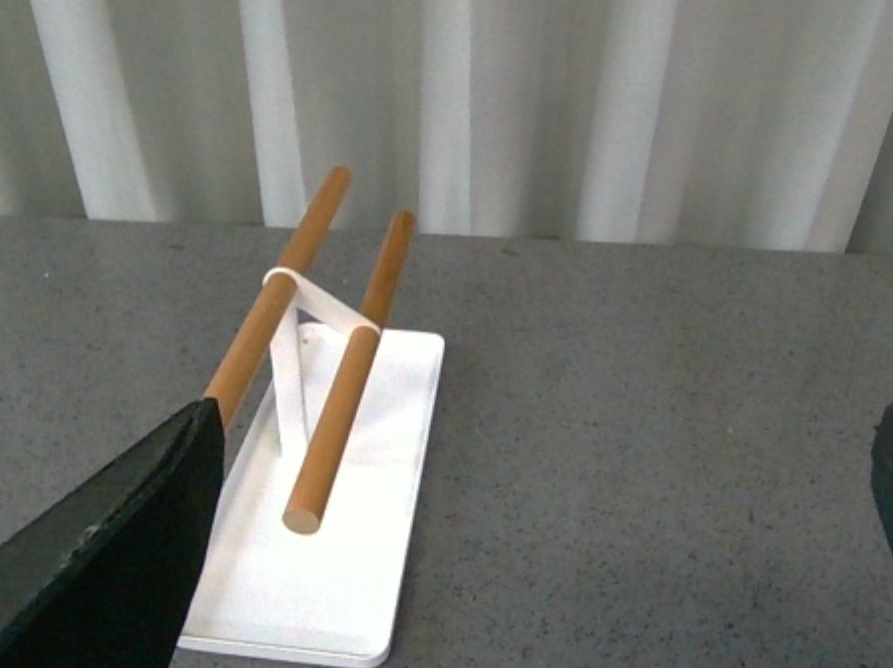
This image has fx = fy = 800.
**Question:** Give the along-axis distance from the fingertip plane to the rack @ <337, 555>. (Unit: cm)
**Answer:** 20.6 centimetres

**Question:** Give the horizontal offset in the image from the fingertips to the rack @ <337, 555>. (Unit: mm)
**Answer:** 76 millimetres to the left

